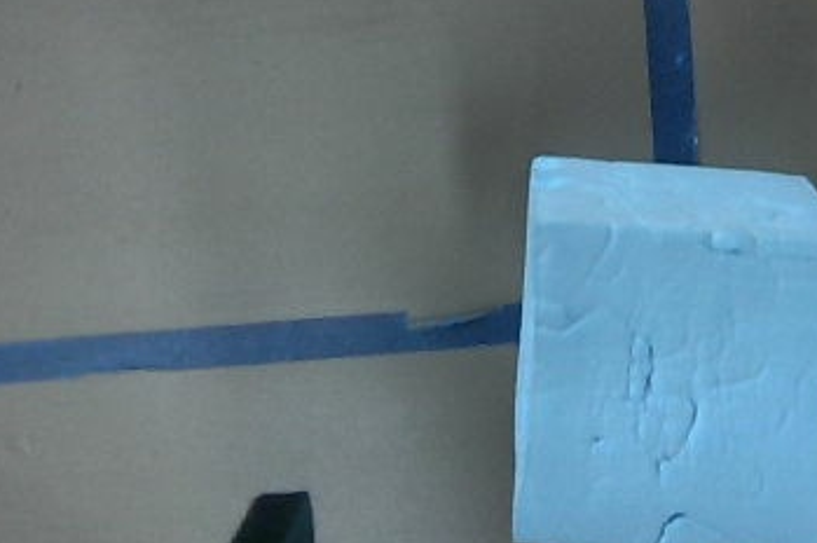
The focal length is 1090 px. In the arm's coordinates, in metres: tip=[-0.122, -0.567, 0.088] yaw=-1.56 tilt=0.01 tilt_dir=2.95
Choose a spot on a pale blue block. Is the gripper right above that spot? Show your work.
Pale blue block: at (691, 293)
Where the gripper would land: (626, 427)
Gap right in the picture ≈ 0.011 m
Gap up in the picture ≈ 0.024 m
Picture right, in the arm's axes = (cos(yaw), sin(yaw)) = (cos(-1.56), sin(-1.56)) = (0.011, -1.000)
Picture up, in the arm's axes = (-sin(yaw), cos(yaw)) = (1.000, 0.011)
Move = gap right × picture right + gap up × picture up = 0.011 × (0.011, -1.000) + 0.024 × (1.000, 0.011) = (0.024, -0.011) m
New position = tip + move = (-0.122, -0.567) + (0.024, -0.011) = (-0.098, -0.578) m
Distance to move = √(0.024² + (-0.011)²) = 0.026 m
Lined up (within 0.02 m)? 0.026 ≥ 0.02, so no
